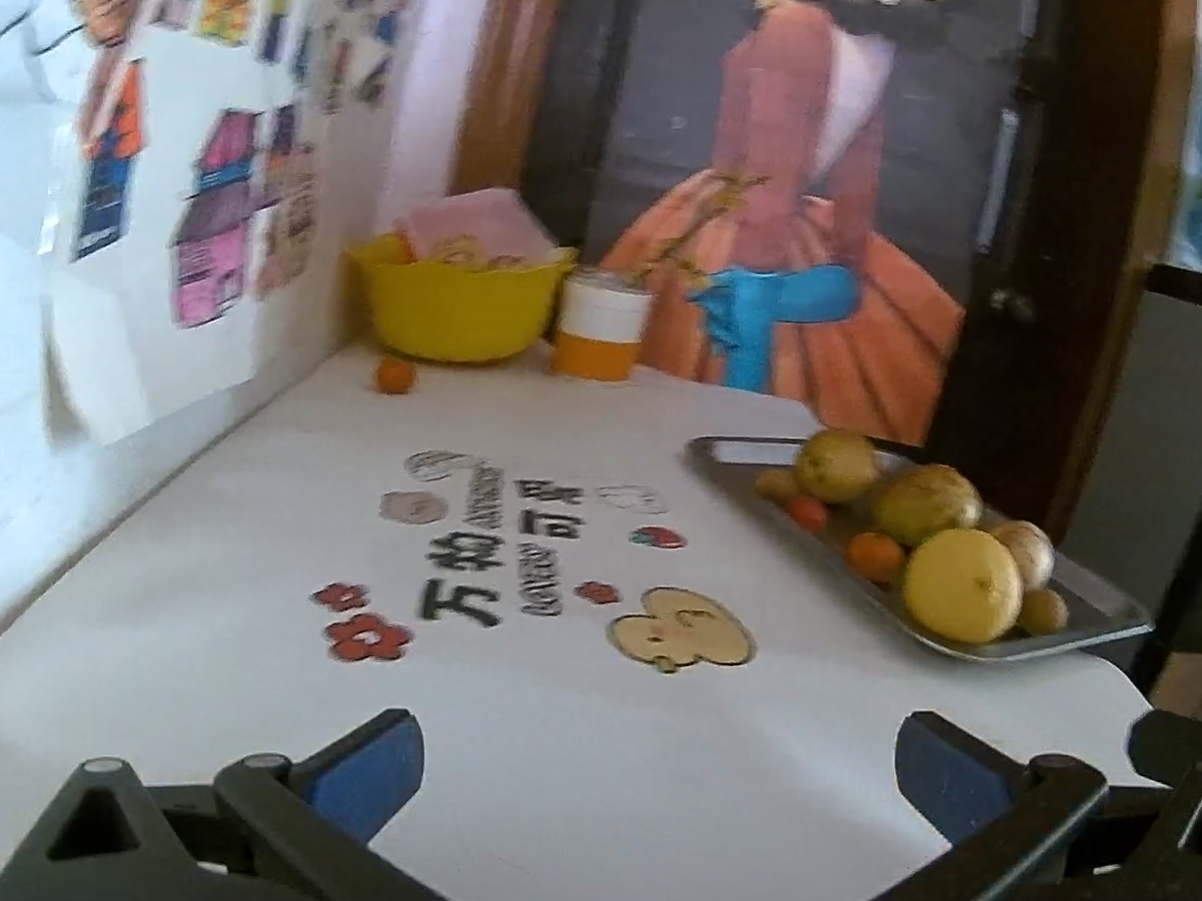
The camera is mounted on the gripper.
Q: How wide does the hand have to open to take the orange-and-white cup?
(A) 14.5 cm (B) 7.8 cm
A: B
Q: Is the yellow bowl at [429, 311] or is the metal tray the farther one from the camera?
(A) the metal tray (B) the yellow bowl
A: B
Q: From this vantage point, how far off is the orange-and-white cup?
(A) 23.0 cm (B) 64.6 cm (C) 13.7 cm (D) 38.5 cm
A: B
